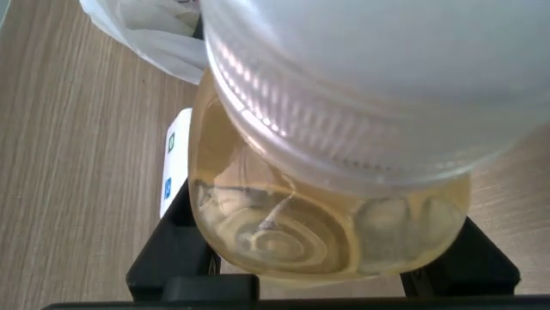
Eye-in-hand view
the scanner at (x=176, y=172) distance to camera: 0.243 metres
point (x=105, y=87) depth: 0.281 metres
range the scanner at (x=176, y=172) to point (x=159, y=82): 0.129 metres
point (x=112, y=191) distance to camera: 0.249 metres
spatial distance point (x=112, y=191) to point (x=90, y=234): 0.039 metres
